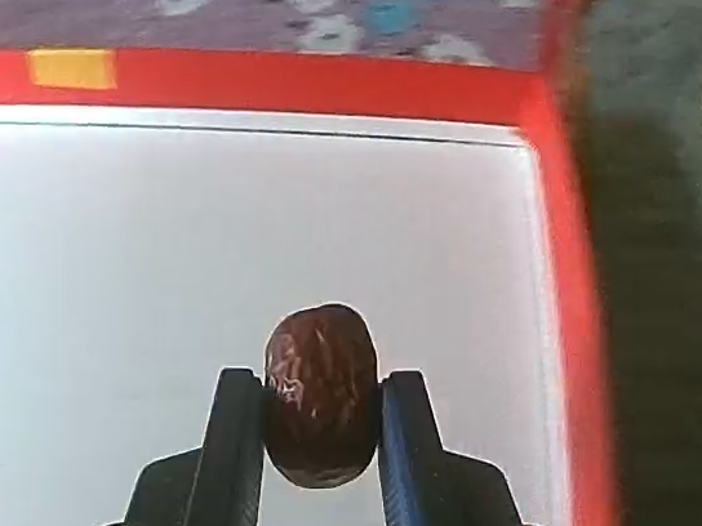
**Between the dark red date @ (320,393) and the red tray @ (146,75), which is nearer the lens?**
The dark red date

